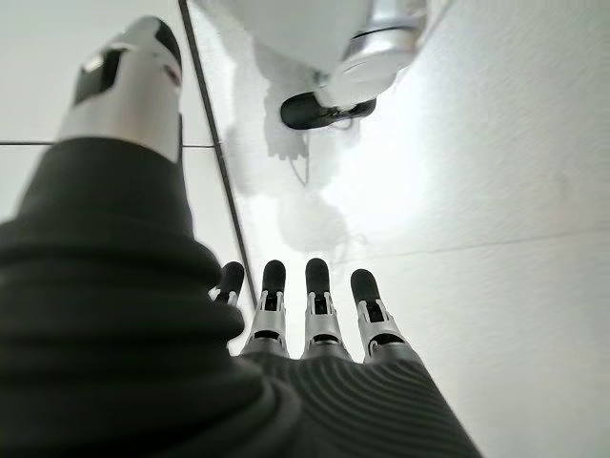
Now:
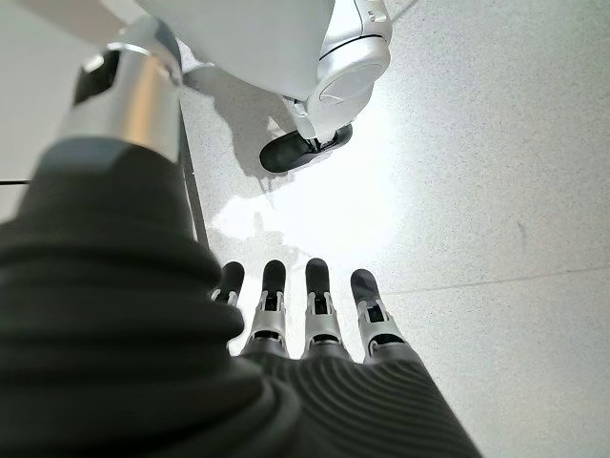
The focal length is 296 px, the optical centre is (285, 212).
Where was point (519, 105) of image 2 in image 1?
[565, 45]
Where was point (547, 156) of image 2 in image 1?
[595, 101]
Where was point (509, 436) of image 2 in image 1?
[538, 393]
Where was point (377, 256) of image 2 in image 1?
[402, 215]
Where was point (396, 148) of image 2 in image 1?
[423, 100]
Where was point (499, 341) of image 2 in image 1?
[532, 299]
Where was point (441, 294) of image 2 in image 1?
[470, 252]
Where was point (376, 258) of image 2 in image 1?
[401, 216]
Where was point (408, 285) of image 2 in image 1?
[434, 244]
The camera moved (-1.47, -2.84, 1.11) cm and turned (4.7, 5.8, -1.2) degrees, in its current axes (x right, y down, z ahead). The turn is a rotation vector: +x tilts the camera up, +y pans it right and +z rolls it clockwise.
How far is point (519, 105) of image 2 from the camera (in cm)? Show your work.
Match in image 1: (565, 45)
Lens distortion: too large to triangulate
Depth by eye ≈ 57.3 cm
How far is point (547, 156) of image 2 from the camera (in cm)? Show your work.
Match in image 1: (595, 101)
Lens distortion: too large to triangulate
Depth by eye ≈ 57.8 cm
